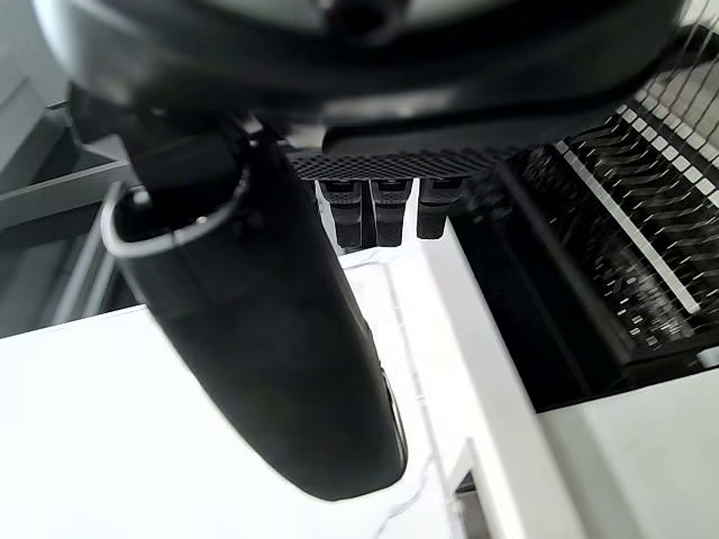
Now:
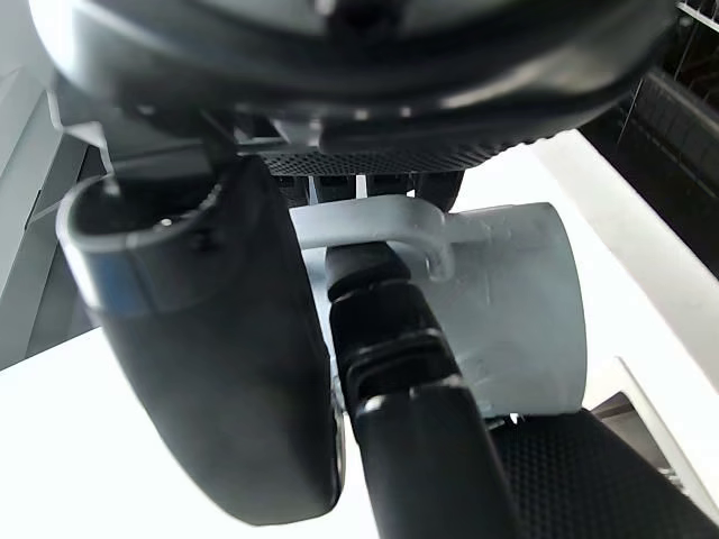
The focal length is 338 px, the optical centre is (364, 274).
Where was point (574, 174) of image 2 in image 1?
[452, 294]
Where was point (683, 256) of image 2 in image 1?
[507, 375]
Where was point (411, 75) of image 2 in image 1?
on the gripper
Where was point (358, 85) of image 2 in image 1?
on the gripper
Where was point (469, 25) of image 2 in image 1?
on the gripper
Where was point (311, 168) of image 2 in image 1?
on the gripper
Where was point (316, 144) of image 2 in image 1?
on the gripper
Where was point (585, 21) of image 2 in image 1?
on the gripper
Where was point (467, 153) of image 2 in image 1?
on the gripper
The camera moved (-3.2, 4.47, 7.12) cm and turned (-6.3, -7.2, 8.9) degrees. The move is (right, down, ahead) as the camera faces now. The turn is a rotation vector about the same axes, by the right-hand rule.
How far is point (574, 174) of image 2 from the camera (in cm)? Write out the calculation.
Same point in image 1: (452, 294)
Lens distortion: small
With the camera's turn undone = (452, 294) rotated by (6.3, 7.2, -8.9) degrees = (498, 239)
Shift in x = 498 - 574 = -76 px
Pixels from centre = 498 - 364 = 134 px
Depth = (focal length · move right - pixels from centre · move ahead) / shift = (338 · (-3.2) - 134 · 7.12) / (-76) = (-1081.6 - 954.08) / (-76) = -2035.68 / (-76) = 26.8 cm
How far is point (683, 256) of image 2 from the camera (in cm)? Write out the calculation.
Same point in image 1: (507, 375)
Lens distortion: small
With the camera's turn undone = (507, 375) rotated by (6.3, 7.2, -8.9) degrees = (568, 314)
Shift in x = 568 - 683 = -115 px
Pixels from centre = 568 - 364 = 204 px
Depth = (focal length · move right - pixels from centre · move ahead) / shift = (338 · (-3.2) - 204 · 7.12) / (-115) = (-1081.6 - 1452.48) / (-115) = -2534.08 / (-115) = 22.0 cm
